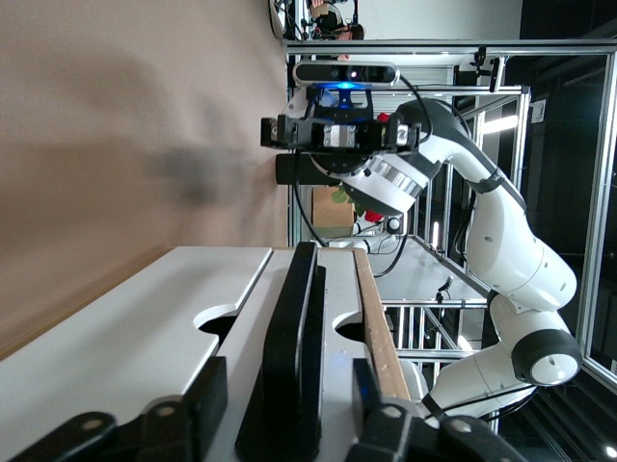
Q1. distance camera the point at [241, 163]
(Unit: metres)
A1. 0.757 m.

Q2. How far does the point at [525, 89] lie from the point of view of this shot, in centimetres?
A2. 188.8 cm.

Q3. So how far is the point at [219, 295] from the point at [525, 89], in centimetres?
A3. 213.6 cm.

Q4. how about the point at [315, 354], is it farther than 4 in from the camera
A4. Yep.

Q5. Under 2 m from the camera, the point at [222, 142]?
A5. Yep.

